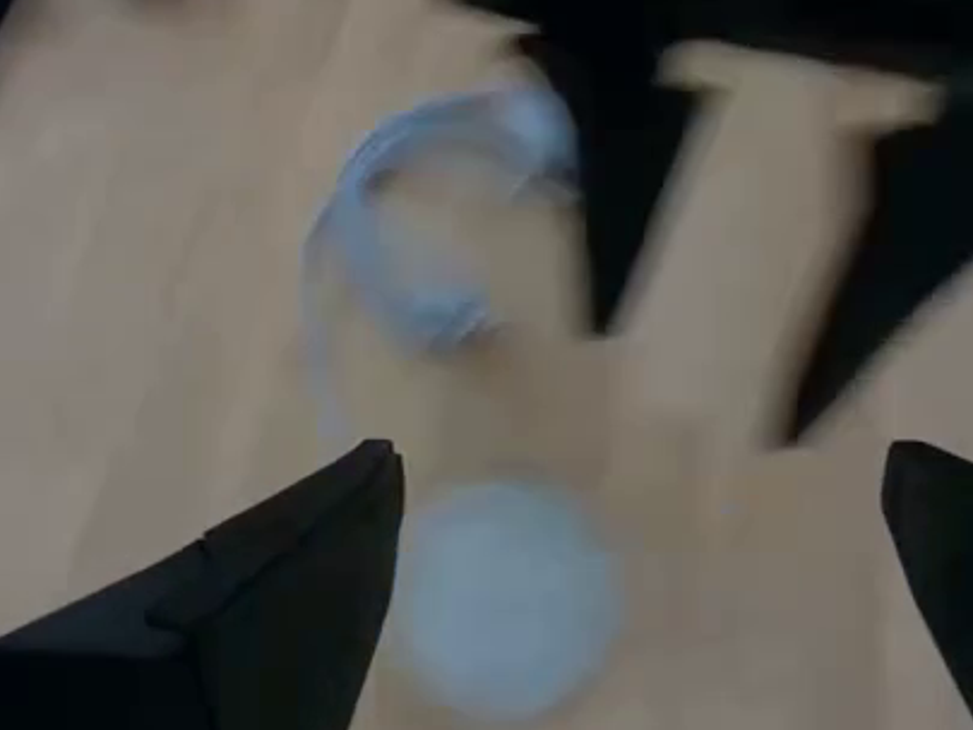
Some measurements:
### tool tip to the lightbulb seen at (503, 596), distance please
0.241 m away.

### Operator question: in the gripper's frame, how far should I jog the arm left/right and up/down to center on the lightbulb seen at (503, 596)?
The gripper should go 0.040 m left and 0.160 m down.

